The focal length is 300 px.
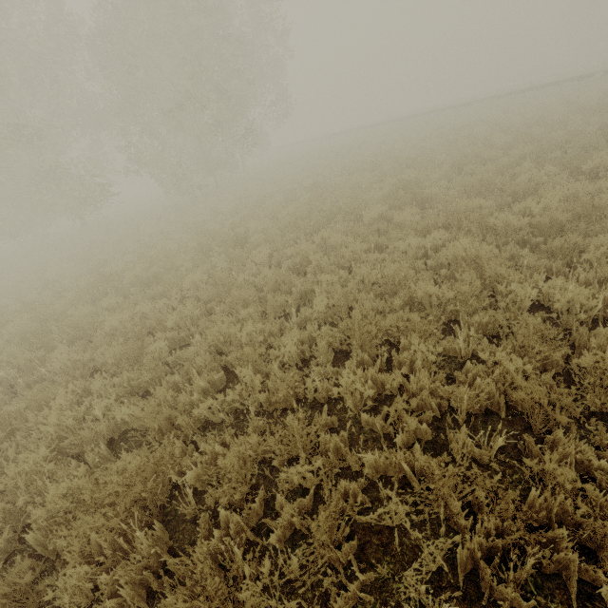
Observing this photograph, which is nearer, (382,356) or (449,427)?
(449,427)

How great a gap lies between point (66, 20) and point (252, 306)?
21.3 metres

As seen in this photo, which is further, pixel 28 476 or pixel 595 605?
pixel 28 476

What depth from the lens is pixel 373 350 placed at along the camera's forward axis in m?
4.30

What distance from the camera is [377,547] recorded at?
102 inches

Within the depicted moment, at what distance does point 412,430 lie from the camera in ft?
10.5

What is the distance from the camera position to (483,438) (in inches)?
123

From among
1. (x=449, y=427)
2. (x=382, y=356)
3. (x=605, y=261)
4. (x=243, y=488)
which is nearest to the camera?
(x=243, y=488)

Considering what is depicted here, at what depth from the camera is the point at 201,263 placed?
30.7 feet

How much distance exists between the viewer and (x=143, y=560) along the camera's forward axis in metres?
2.71

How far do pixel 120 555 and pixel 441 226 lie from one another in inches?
311

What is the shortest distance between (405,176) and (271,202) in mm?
5756

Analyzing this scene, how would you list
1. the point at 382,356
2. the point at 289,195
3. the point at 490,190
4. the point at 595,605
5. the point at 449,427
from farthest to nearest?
the point at 289,195 > the point at 490,190 > the point at 382,356 > the point at 449,427 > the point at 595,605

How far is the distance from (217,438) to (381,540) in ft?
6.60

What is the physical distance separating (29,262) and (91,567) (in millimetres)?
20128

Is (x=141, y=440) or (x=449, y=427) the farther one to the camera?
(x=141, y=440)

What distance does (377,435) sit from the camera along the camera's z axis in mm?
3451

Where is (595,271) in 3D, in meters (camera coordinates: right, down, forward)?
(4.37, -0.49, 4.56)

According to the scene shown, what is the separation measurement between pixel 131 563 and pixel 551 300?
5920mm

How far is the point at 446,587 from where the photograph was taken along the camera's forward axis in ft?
7.48

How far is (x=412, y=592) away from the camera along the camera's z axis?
2246mm
